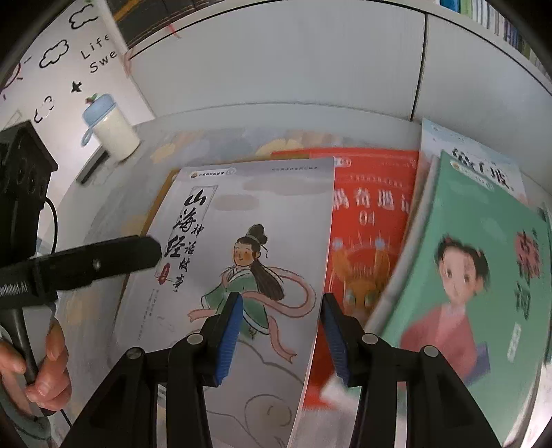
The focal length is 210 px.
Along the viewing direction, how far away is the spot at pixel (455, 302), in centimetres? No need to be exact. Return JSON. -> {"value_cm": 10}
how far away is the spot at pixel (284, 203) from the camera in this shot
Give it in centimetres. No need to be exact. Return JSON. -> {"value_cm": 16}
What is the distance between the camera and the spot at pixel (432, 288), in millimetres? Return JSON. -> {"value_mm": 107}
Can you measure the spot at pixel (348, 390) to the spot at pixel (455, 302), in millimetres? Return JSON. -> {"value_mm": 87}
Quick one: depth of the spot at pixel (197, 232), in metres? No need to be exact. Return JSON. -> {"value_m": 0.17}
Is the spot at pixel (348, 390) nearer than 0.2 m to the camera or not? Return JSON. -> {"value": true}
